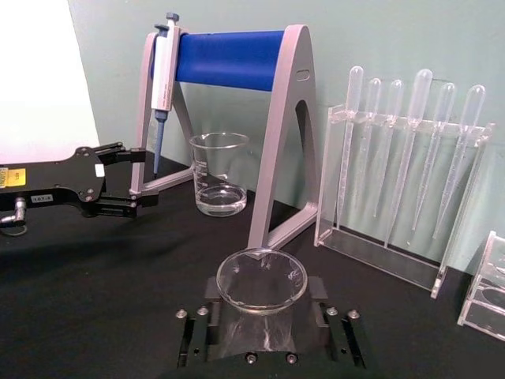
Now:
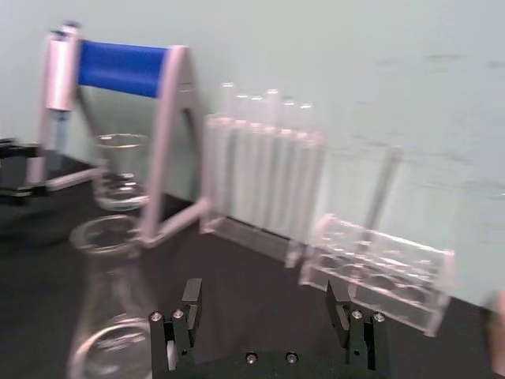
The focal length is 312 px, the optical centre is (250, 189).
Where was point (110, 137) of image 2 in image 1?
[207, 137]
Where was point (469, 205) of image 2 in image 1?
out of view
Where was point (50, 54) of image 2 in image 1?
[153, 51]
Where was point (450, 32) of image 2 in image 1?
out of view
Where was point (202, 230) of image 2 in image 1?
[313, 243]
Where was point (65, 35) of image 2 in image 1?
[168, 29]
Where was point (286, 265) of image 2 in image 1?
[432, 295]
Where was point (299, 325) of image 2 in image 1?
out of view
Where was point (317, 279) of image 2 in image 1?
[480, 319]
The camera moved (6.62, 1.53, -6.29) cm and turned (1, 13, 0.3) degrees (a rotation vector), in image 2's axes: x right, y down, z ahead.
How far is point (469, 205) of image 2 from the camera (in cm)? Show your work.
In image 1: out of view, so can't triangulate
Depth by eye ~ 36.4 cm
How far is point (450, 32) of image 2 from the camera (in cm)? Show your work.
In image 1: out of view, so can't triangulate
Depth by eye ~ 32.4 cm
